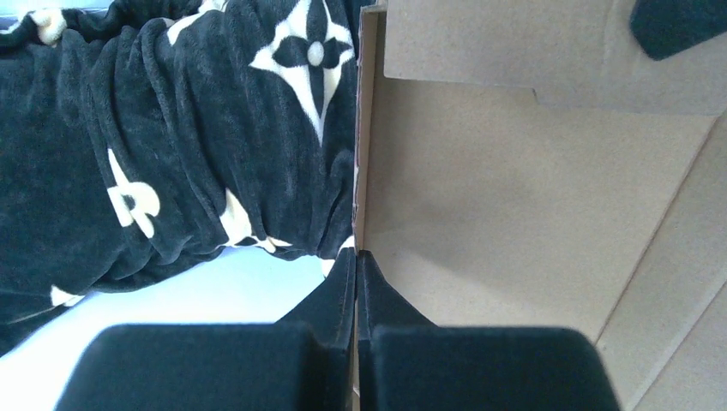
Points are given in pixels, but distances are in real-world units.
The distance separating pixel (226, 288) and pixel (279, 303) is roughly 88 mm.
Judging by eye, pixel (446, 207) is 168 mm from the camera.
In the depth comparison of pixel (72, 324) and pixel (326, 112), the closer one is pixel (326, 112).
